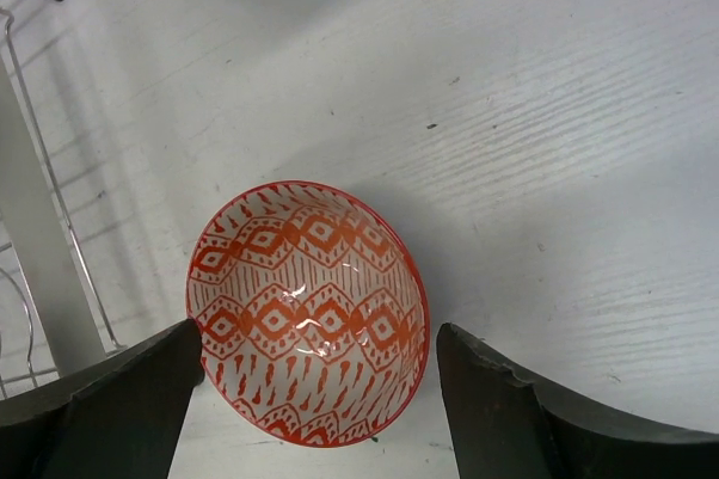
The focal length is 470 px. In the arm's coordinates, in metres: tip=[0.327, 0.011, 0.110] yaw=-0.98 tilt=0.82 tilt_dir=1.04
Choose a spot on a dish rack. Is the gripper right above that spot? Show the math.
Dish rack: pixel (4, 362)
Spot straight below the gripper: (395, 293)
Error right in the image ≈ -0.353 m
Error up in the image ≈ -0.096 m
Image right, in the arm's axes = (cos(yaw), sin(yaw)) = (cos(-0.98), sin(-0.98)) = (0.557, -0.830)
Image up, in the arm's axes = (-sin(yaw), cos(yaw)) = (0.830, 0.557)
Move = error right × image right + error up × image up = -0.353 × (0.557, -0.830) + (-0.096) × (0.830, 0.557) = (-0.276, 0.240) m
Goal = tip + move = (0.327, 0.011) + (-0.276, 0.240) = (0.051, 0.251) m
Distance to move = √((-0.276)² + 0.240²) = 0.366 m
Lined up (within 0.02 m)? 0.366 ≥ 0.02, so no
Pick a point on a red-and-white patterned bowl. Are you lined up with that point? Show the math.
Red-and-white patterned bowl: pixel (306, 300)
Spot straight below the gripper: (395, 293)
Error right in the image ≈ -0.051 m
Error up in the image ≈ -0.009 m
Image right, in the arm's axes = (cos(yaw), sin(yaw)) = (cos(-0.98), sin(-0.98)) = (0.557, -0.830)
Image up, in the arm's axes = (-sin(yaw), cos(yaw)) = (0.830, 0.557)
Move = error right × image right + error up × image up = -0.051 × (0.557, -0.830) + (-0.009) × (0.830, 0.557) = (-0.036, 0.037) m
Goal = tip + move = (0.327, 0.011) + (-0.036, 0.037) = (0.291, 0.048) m
Distance to move = √((-0.036)² + 0.037²) = 0.052 m
Lined up (within 0.02 m)? 0.052 ≥ 0.02, so no
